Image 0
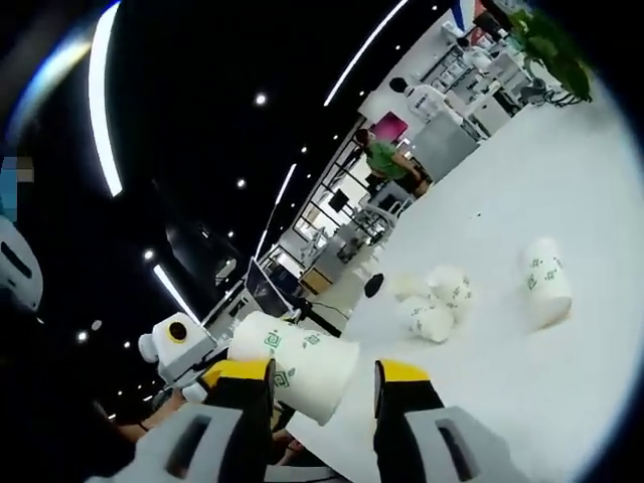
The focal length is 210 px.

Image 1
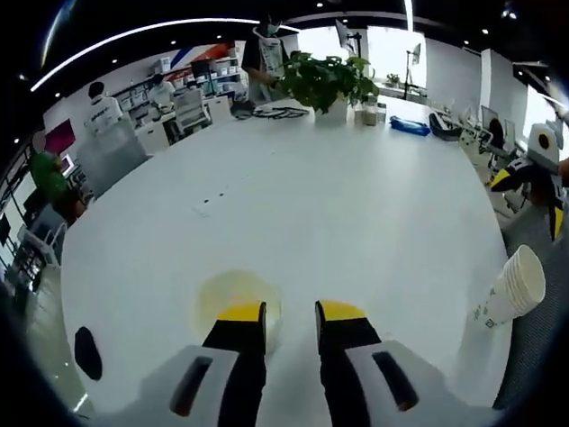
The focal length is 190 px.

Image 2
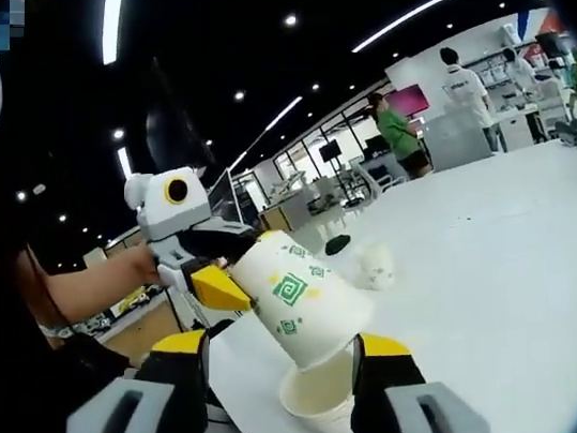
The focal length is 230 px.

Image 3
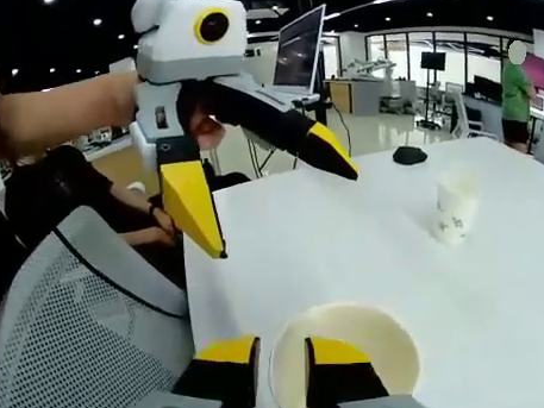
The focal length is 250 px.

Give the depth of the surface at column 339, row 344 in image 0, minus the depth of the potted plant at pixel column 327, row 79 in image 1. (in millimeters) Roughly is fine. -372 mm
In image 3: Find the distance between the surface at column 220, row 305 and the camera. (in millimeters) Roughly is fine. 269 mm
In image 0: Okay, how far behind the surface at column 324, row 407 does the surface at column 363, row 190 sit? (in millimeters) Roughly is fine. 5272 mm
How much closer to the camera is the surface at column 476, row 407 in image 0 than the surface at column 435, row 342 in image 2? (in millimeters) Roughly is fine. 60 mm
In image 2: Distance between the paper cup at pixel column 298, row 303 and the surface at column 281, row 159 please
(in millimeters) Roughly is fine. 6421 mm
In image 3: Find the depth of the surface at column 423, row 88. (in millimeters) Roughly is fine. 4085 mm
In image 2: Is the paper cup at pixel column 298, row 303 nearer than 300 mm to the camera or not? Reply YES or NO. YES
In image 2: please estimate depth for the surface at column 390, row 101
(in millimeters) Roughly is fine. 2579 mm
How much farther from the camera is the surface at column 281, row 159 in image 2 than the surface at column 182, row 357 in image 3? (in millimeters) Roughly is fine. 6112 mm
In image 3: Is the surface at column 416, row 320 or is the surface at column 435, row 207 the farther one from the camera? The surface at column 435, row 207
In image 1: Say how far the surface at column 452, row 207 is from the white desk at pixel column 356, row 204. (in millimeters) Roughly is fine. 218 mm
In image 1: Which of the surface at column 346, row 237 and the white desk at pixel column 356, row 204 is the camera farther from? The white desk at pixel column 356, row 204
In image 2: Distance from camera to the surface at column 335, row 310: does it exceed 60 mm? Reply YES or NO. YES
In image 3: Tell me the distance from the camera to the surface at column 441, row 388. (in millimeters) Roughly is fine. 138 mm
